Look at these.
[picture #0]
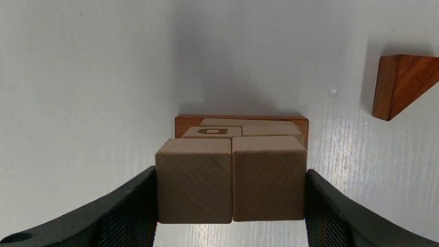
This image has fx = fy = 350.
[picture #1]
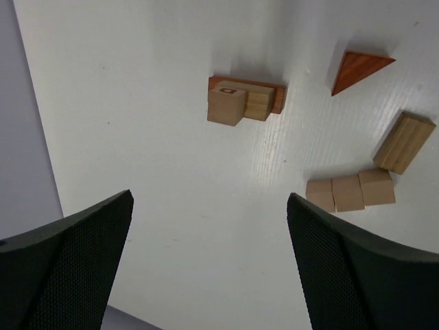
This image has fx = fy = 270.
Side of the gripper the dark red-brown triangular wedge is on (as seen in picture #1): right
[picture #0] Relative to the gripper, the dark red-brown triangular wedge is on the right.
